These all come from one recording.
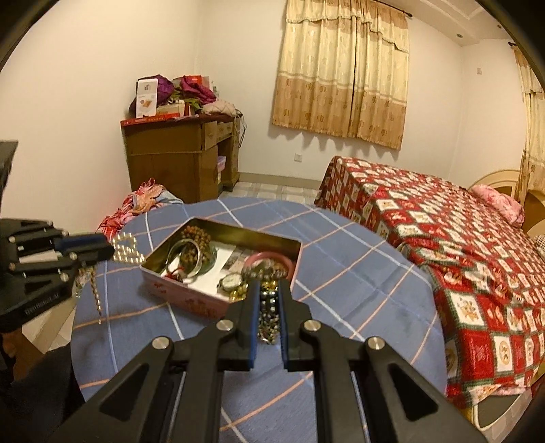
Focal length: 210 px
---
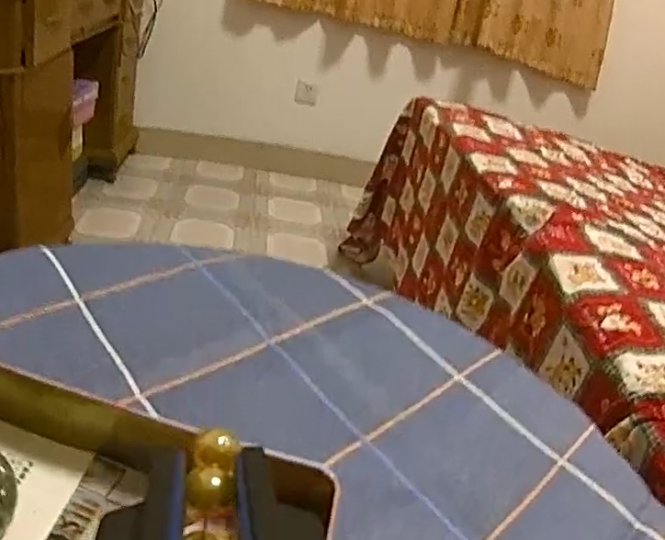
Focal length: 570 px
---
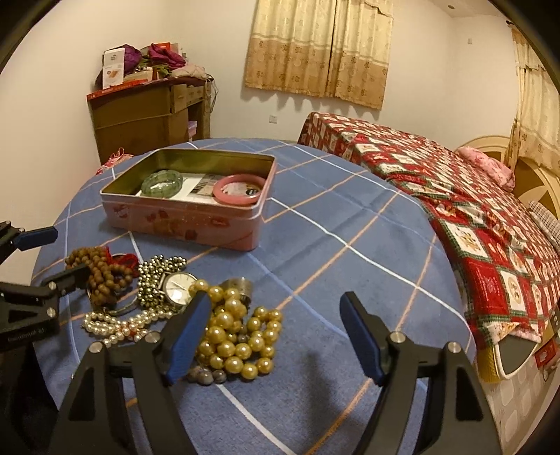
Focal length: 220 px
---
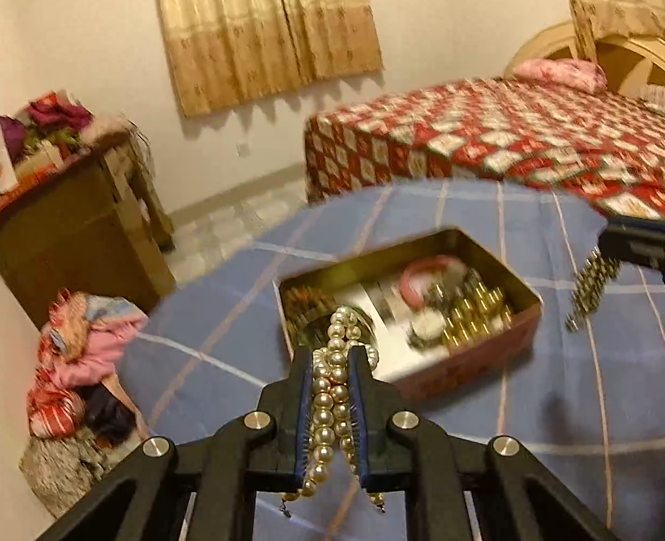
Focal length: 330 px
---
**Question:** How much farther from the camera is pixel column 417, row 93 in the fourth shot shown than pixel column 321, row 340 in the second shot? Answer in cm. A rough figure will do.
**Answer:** 112

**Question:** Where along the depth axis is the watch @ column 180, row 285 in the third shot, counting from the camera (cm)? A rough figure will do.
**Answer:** 15

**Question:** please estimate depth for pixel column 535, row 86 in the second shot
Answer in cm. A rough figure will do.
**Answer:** 221

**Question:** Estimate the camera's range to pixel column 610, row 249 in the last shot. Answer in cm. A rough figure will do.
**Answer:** 13

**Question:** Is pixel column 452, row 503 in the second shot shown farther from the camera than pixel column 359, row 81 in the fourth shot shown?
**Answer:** no

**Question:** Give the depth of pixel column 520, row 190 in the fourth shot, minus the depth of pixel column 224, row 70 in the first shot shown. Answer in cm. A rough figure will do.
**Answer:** -128

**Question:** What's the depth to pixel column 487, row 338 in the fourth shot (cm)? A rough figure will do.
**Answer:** 21

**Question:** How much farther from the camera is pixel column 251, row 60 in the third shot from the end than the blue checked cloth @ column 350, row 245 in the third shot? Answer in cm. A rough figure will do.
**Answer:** 187

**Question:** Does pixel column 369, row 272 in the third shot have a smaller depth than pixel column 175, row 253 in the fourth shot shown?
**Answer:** yes

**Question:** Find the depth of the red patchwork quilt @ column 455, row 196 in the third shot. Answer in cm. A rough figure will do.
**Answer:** 37

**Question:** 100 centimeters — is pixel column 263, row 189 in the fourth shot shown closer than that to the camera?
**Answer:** no

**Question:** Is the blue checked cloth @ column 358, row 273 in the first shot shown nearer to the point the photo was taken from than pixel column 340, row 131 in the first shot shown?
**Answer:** yes

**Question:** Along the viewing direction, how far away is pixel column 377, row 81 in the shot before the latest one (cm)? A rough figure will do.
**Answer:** 165

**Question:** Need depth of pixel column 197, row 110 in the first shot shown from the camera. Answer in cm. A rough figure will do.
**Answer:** 134

